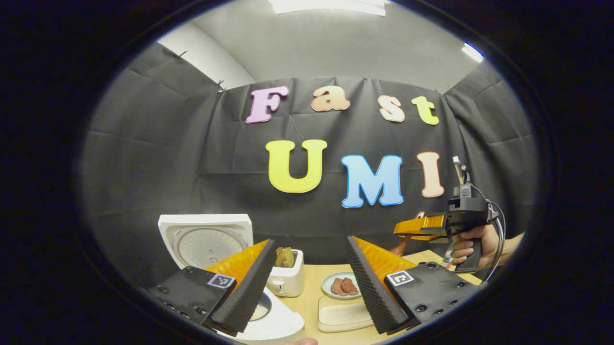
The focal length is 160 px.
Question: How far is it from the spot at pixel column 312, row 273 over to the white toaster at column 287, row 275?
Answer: About 32.1 cm apart.

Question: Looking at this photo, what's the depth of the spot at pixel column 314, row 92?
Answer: Roughly 95.0 cm from the viewpoint.

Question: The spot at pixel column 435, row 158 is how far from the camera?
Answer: 75.1 cm.

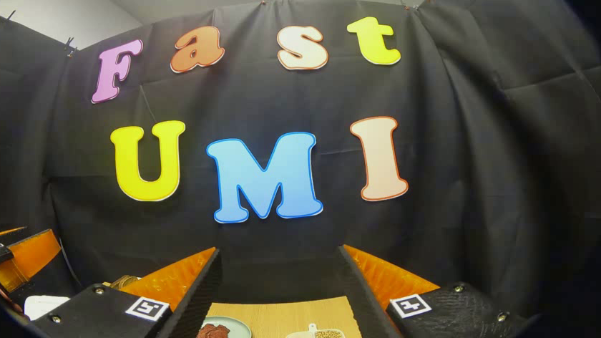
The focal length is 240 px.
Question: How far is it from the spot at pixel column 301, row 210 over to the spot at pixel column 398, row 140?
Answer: About 41.3 cm apart.

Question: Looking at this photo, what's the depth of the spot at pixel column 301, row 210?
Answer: Roughly 69.5 cm from the viewpoint.

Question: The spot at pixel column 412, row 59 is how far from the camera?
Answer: 75.7 cm.

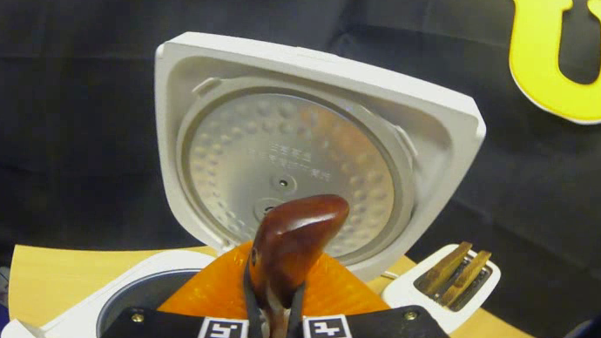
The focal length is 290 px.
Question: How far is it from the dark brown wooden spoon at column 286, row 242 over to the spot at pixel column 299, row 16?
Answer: About 82.9 cm apart.

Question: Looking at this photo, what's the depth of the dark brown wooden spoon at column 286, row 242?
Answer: Roughly 9.2 cm from the viewpoint.

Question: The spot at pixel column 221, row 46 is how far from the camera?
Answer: 15.9 cm.

